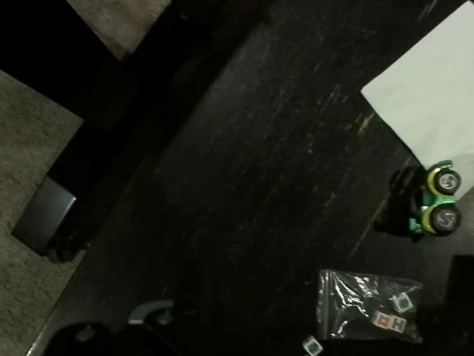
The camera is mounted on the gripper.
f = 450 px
The small green toy or the plastic bag at (366, 304): which is more compact in the real world? small green toy
To get the plastic bag at (366, 304) to the horizontal middle of the wrist-camera image, which way does it need to be moved sideways? left
Which way must the small green toy move to be centred horizontally in the photo, right or left? left
Starting at the plastic bag at (366, 304) in the picture, would you move down or up to reach the small green toy? up
